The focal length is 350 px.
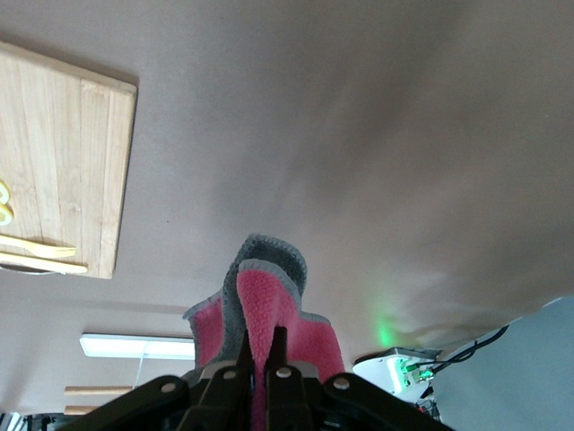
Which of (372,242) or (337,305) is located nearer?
(372,242)

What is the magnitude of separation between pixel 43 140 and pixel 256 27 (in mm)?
222

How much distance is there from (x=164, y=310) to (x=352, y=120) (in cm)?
45.8

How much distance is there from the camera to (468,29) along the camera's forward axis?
27.6cm

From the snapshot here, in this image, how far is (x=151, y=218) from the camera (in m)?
0.421

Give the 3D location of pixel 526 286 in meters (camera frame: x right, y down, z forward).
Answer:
(0.419, 0.123, 0.606)

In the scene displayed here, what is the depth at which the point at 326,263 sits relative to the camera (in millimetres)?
513

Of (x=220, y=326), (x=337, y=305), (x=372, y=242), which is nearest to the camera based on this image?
(x=220, y=326)

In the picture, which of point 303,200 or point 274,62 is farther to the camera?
point 303,200

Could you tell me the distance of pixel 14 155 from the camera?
0.330 meters

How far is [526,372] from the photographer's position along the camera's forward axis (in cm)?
77.1

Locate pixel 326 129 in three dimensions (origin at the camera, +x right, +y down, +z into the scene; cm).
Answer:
(3.7, -8.7, 34.6)

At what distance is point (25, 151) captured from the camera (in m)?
0.327

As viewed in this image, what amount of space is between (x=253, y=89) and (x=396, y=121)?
14.3cm

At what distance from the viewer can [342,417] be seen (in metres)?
0.104

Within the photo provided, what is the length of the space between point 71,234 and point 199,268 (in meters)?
0.170

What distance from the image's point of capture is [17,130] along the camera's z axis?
31.0 centimetres

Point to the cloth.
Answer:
[270,297]
